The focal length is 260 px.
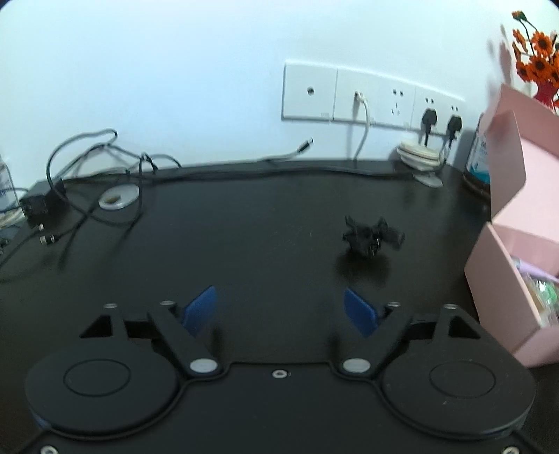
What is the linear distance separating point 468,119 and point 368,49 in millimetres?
316

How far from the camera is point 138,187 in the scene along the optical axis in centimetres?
31.0

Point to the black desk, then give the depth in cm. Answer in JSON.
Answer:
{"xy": [244, 238], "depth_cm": 24.4}

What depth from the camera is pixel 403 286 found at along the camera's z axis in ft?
0.652

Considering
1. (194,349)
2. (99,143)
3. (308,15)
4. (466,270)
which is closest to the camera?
(194,349)

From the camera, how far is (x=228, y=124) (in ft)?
1.248

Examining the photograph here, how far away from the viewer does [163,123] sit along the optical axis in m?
0.352

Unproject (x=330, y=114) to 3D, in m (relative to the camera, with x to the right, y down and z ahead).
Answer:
(0.085, -0.188, 0.402)

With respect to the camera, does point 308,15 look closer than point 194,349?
No

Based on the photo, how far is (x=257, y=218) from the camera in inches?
10.69

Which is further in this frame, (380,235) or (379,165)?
(379,165)

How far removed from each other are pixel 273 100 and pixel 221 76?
0.293 feet

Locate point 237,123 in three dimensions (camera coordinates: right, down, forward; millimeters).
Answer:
(-67, -161, 382)

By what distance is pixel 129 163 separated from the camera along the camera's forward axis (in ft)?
1.206

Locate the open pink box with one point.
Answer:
(506, 307)

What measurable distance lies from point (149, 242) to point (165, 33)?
0.303 metres

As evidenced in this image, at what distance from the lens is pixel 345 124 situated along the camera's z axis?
42.2cm

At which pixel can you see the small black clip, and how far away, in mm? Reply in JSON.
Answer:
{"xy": [372, 238], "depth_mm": 210}

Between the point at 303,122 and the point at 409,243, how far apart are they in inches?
10.42

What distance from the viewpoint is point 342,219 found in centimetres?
27.8
